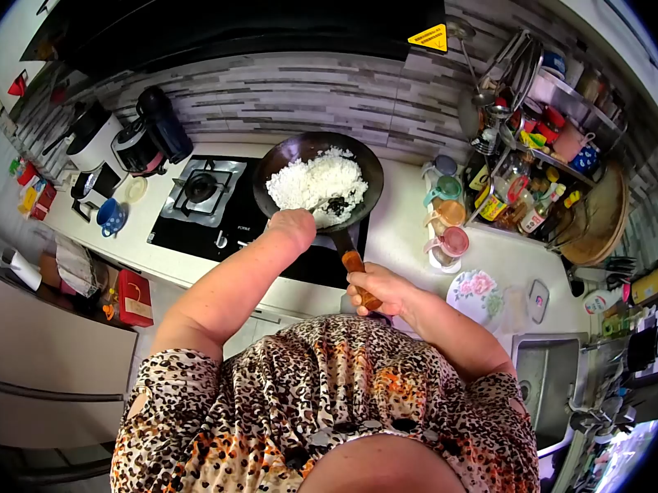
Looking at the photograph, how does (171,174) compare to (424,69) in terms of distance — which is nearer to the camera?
(424,69)

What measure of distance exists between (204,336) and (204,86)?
2.694ft

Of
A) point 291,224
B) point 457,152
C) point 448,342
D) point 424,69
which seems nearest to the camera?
point 448,342

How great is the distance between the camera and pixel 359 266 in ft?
1.461

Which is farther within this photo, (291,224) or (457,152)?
(457,152)

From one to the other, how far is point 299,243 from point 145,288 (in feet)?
5.019

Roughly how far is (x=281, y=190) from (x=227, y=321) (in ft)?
1.448

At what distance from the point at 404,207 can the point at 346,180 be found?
0.231m

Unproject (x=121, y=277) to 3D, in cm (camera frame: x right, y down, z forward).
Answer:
(-128.7, 20.5, 118.0)

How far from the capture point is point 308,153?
0.725 meters

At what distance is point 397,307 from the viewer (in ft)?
1.260

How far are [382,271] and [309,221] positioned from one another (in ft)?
0.527

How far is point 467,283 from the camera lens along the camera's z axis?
0.660 meters

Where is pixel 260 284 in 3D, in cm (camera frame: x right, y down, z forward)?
(-9.8, 5.6, 35.5)

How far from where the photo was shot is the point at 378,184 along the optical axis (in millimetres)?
627

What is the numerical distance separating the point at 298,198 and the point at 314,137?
0.203m

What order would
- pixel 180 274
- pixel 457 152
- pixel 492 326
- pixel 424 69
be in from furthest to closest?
1. pixel 457 152
2. pixel 180 274
3. pixel 492 326
4. pixel 424 69

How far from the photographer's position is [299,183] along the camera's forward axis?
69.6 centimetres

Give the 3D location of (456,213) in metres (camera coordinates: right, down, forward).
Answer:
(0.366, -0.094, 0.656)

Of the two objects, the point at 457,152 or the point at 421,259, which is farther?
the point at 457,152

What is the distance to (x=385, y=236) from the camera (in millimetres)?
731

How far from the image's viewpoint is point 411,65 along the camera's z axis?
510 mm

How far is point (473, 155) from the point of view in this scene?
0.764 m
